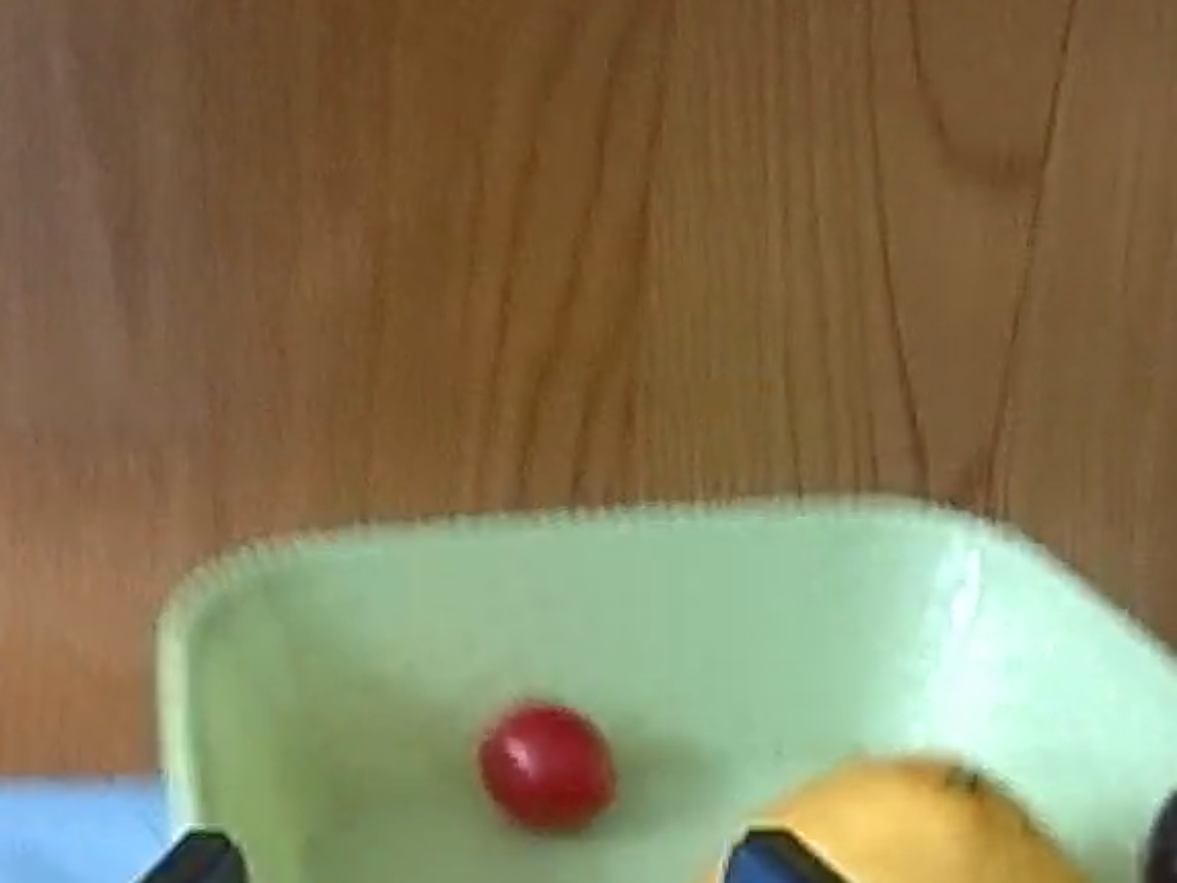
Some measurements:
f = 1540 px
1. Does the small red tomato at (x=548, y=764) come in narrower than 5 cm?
yep
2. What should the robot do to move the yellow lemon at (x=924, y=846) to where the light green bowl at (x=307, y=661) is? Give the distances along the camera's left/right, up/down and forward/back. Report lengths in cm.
9.3 to the left, then 1.7 up, then 8.7 forward
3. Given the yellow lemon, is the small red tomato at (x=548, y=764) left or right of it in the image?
left
